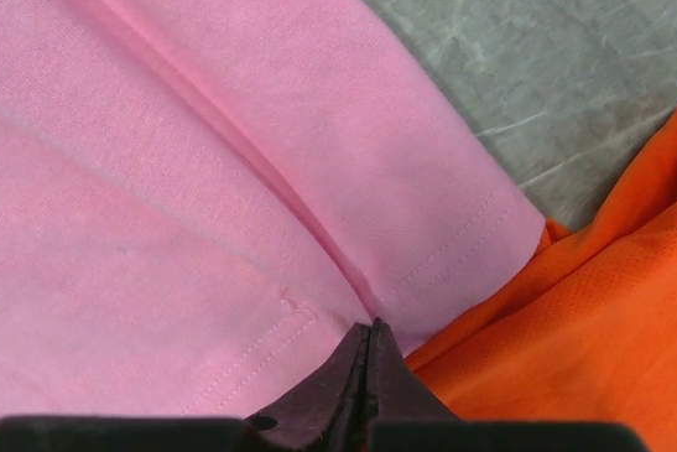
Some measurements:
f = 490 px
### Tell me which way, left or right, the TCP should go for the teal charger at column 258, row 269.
Not in view

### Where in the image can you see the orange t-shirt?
column 603, row 348

